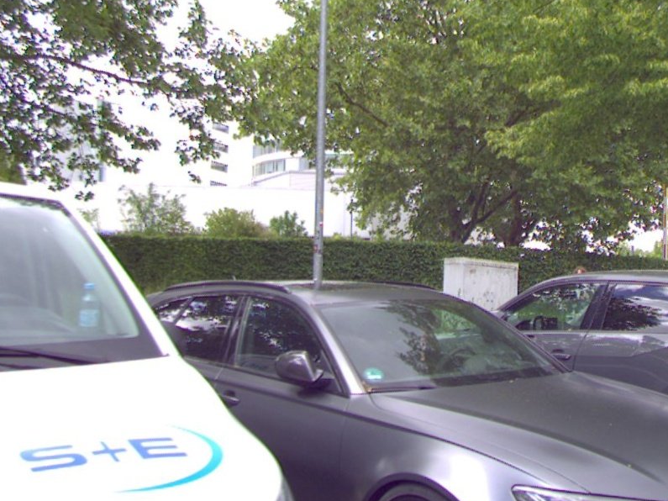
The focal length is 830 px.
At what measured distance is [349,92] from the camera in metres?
23.8

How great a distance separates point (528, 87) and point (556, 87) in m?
0.53

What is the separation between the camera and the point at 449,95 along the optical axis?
1993cm

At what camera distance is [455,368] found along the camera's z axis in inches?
181

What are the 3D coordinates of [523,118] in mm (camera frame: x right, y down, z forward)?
(2266, -1515, 9820)

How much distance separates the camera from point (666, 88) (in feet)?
28.1

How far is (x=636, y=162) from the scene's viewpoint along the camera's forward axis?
21.0 meters

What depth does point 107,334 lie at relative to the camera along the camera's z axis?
2.52 metres

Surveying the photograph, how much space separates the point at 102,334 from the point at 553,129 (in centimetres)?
722

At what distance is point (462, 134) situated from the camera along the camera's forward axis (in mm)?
21084

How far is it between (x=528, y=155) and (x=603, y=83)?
46.8 inches

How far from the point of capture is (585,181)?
65.8 feet

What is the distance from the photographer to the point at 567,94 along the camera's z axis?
314 inches

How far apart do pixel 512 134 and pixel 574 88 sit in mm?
1314

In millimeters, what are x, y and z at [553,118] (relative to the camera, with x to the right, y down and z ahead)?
(2259, -1306, 8425)

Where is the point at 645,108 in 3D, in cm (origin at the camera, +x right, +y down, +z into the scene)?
(355, -155, 928)
